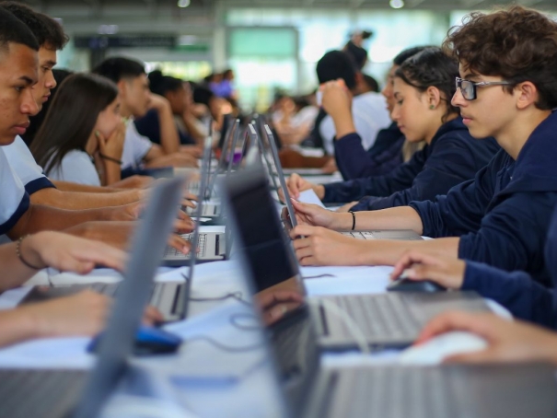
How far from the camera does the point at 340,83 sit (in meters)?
3.66

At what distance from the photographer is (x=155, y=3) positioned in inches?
628

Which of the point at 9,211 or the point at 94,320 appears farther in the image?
the point at 9,211

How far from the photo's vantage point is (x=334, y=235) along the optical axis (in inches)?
67.6

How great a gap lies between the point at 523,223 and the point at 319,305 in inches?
23.7

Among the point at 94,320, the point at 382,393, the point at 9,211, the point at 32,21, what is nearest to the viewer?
the point at 382,393

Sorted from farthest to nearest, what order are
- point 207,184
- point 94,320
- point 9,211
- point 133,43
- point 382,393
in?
point 133,43, point 207,184, point 9,211, point 94,320, point 382,393

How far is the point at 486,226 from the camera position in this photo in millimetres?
1701

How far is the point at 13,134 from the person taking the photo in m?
1.78

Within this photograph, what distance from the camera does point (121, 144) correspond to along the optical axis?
3.56 m

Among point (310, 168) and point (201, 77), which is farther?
point (201, 77)

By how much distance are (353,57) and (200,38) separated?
436 inches

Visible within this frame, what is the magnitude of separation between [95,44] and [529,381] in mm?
13923

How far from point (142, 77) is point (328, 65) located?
3.92ft

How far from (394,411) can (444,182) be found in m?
1.84

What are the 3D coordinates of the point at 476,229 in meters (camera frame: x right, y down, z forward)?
(0.60, 0.06, 2.22)

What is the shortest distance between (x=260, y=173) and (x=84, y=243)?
1.29 feet

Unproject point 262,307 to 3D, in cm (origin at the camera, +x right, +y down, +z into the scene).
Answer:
(-2, 15, 114)

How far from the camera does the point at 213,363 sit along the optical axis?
41.2 inches

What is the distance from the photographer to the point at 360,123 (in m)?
4.73

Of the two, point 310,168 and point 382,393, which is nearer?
point 382,393

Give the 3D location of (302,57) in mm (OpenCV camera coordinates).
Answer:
(519, -3284, 16000)

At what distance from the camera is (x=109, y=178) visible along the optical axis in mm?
3606
